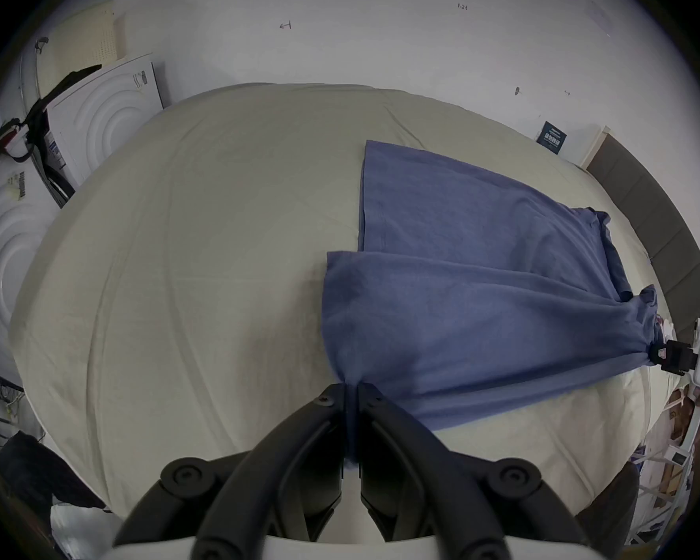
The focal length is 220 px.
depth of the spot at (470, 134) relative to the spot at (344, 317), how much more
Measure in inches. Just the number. 10.4
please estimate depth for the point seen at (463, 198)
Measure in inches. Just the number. 9.9
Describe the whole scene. A blue fabric item, which looks like a garment, is partly folded on a broad surface covered with a pale sheet. A black gripper reaches in from the bottom and touches its edge, while another dark gripper is at the fabric's right end. A white wall is behind, with white panels bearing circular shapes on the left and a grey padded panel on the right.
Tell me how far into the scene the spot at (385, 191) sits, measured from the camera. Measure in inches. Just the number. 9.4
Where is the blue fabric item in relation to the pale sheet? The blue fabric item is lying on top of the pale sheet.
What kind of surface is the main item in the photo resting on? A pale, fabric-covered surface like a bed
